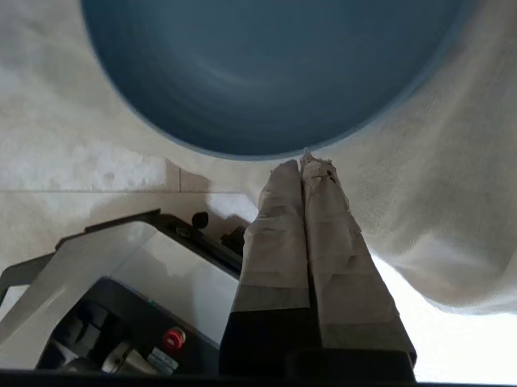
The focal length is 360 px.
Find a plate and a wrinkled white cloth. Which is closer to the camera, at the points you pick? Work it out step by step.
Plate: at (255, 69), depth ≈ 17.9 cm
Wrinkled white cloth: at (483, 185), depth ≈ 15.6 cm
Compare the depths: 15.6 < 17.9
Closer to the camera: wrinkled white cloth
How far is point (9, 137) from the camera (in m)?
0.830
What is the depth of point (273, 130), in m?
0.179
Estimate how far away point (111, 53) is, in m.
0.190
